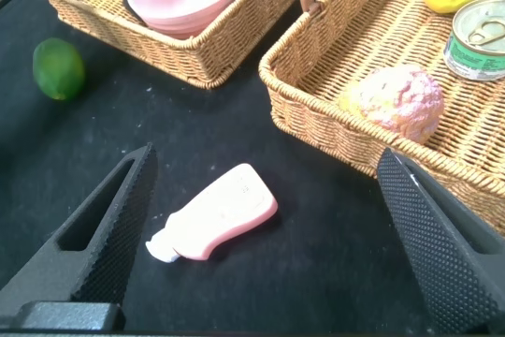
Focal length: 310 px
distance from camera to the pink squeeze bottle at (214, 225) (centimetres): 25.2
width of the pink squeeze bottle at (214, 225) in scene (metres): 0.047
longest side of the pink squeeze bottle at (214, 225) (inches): 4.4
